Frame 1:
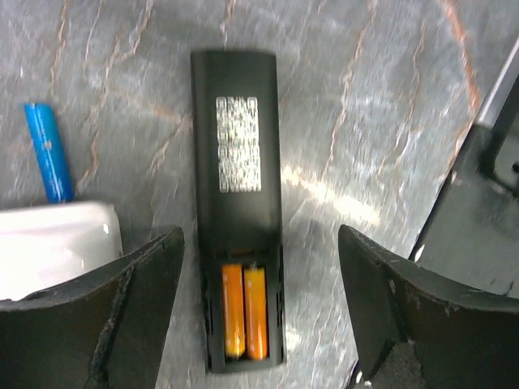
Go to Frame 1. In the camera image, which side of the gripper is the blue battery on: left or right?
Left
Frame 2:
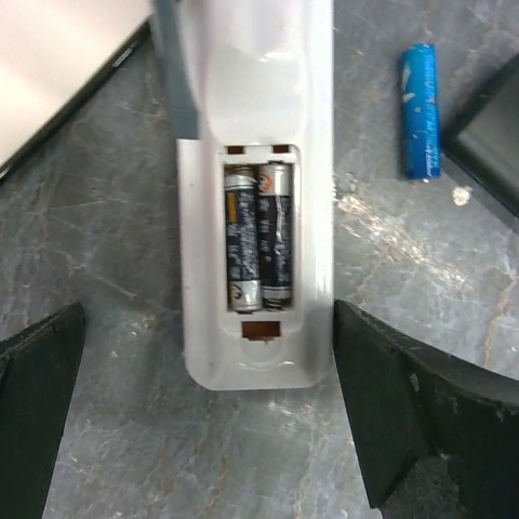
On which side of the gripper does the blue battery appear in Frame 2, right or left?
Right
